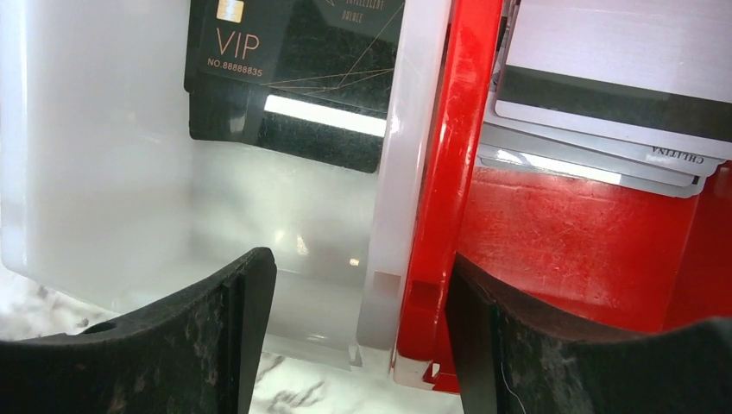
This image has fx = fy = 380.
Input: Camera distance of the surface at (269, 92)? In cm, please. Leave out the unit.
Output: 15.4
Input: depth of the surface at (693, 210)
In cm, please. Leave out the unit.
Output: 15.0
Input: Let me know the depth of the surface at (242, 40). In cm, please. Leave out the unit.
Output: 15.3
